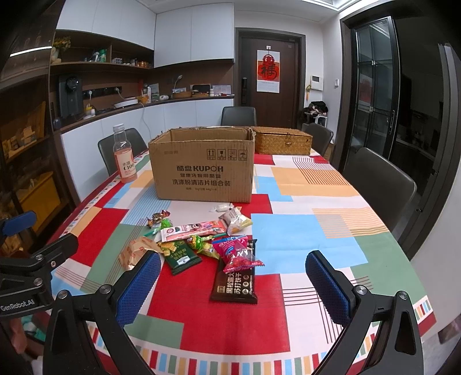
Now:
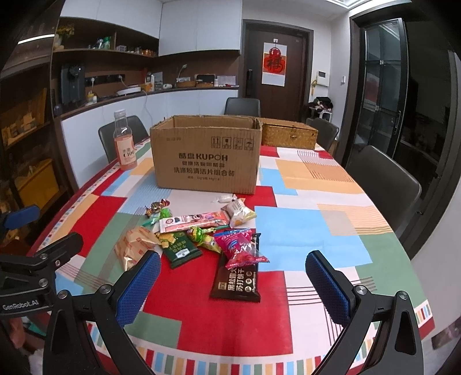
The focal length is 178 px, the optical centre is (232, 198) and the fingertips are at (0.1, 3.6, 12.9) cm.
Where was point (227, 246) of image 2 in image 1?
[225, 252]
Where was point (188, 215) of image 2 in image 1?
[187, 225]
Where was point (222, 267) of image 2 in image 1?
[220, 272]
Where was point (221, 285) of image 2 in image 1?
[219, 288]
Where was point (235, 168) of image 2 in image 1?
[231, 178]
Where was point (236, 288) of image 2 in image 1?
[234, 290]
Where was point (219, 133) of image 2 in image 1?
[213, 145]
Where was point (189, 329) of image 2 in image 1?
[191, 330]
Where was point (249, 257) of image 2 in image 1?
[245, 261]
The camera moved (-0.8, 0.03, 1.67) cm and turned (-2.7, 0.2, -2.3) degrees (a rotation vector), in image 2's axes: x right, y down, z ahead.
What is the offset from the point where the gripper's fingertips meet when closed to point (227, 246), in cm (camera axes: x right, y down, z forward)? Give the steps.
In image 1: (225, 252)
Lens distortion: small
Corrected for the turn = (225, 252) rotated by (2.7, -0.2, 2.3) degrees = (223, 243)
Disparity in x = 223 - 227 = -4 px, too small to triangulate
Depth by eye ≈ 23.3 cm
Right of the camera = (x - centre x) × depth / focal length = (227 - 232) × 23.3 / 178 = -0.7 cm
Down from the camera = (y - centre y) × depth / focal length = (246 - 198) × 23.3 / 178 = 6.3 cm
From the fingertips = (right, down, depth) - fingertips = (-0.7, 6.3, 23.3) - (0.1, 3.6, 12.9) = (-0.8, 2.7, 10.4) cm
Between the fingers? no
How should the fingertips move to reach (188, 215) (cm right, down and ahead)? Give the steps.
In image 1: (187, 225)
Lens distortion: small
Corrected for the turn = (187, 225) rotated by (2.7, -0.2, 2.3) degrees = (186, 215)
Disparity in x = 186 - 188 = -2 px, too small to triangulate
Depth by eye ≈ 31.5 cm
Right of the camera ≈ -8.2 cm
Down from the camera ≈ 3.1 cm
From the fingertips = (right, down, depth) - fingertips = (-8.2, 3.1, 31.5) - (0.1, 3.6, 12.9) = (-8.3, -0.5, 18.6) cm
Between the fingers? no
